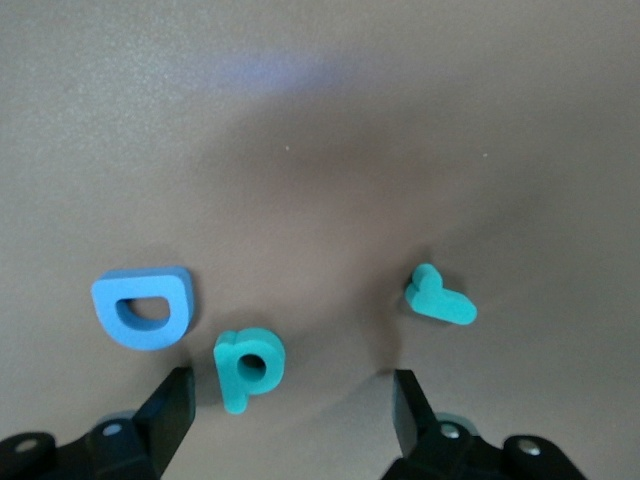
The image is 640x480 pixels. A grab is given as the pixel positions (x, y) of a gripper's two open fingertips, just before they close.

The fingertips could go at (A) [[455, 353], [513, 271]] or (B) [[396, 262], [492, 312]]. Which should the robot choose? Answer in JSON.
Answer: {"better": "B", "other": "slips"}

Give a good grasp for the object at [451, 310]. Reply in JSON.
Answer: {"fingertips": [[415, 334], [469, 252]]}

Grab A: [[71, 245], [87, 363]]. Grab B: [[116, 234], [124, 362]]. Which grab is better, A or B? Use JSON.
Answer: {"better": "B", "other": "slips"}

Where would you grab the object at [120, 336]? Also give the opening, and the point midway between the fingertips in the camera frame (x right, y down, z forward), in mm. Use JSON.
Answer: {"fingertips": [[74, 310], [225, 302]], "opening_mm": 54, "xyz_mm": [-61, 23, 138]}

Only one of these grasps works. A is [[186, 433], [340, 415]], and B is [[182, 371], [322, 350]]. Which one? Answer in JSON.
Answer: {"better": "B", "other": "misses"}

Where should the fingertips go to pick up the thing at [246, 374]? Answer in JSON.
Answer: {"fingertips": [[192, 371], [315, 363]]}

